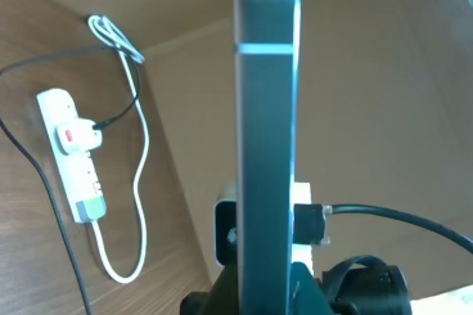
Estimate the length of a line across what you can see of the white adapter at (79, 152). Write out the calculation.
Real span ~ 20.4 cm
Endpoints: (60, 89), (100, 218)
Span in pixels = sqrt((100 - 60)**2 + (218 - 89)**2) = 135 px
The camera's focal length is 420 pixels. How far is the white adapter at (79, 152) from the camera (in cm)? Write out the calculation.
Depth = focal length * real span / span in pixels = 420 * 20.4 / 135 = 63.5 cm
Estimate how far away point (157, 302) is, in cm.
74.0
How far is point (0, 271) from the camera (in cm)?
45.3
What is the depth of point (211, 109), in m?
1.016
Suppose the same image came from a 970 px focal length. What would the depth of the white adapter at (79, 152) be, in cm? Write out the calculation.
Depth = focal length * real span / span in pixels = 970 * 20.4 / 135 = 146.6 cm
